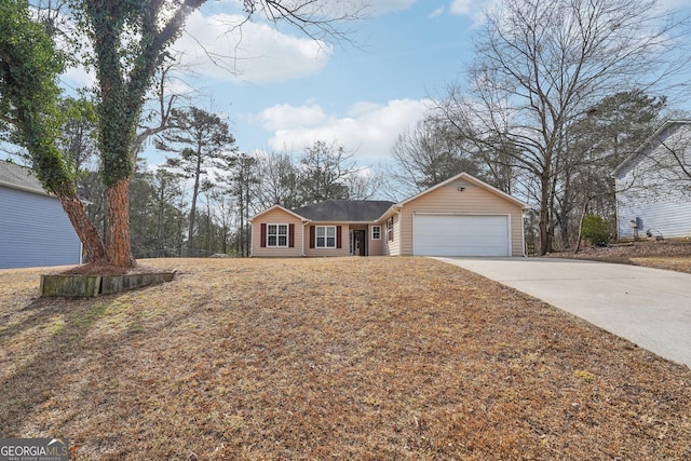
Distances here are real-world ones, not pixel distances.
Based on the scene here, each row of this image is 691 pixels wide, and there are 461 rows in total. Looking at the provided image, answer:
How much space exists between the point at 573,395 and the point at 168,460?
3158 mm

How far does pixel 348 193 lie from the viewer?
93.4 ft

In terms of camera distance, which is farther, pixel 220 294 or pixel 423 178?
pixel 423 178

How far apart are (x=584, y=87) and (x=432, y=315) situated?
50.3ft

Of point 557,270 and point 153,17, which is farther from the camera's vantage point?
point 557,270

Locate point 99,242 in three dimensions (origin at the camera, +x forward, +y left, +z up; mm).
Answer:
(6797, 4881, -236)

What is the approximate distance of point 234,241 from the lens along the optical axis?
1169 inches

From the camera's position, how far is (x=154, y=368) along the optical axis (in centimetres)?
339

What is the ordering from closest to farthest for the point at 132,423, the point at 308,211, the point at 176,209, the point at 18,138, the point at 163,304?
1. the point at 132,423
2. the point at 163,304
3. the point at 18,138
4. the point at 308,211
5. the point at 176,209

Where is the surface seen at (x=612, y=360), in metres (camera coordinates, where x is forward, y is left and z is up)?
(3.42, -2.67, -1.30)

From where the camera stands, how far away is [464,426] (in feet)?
8.30

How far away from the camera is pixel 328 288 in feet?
19.1

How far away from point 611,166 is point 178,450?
21.6 m

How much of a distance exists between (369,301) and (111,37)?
705 cm

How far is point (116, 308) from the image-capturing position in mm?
5113

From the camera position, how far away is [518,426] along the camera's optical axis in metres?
2.51

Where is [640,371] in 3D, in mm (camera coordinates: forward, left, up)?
(3195, -2759, -1321)

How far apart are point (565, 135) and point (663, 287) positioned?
1088 cm

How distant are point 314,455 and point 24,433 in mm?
2236

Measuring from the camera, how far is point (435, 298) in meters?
5.25

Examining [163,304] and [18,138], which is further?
[18,138]

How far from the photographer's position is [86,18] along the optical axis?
6625 millimetres

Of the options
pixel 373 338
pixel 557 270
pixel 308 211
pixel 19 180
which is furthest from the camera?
pixel 308 211
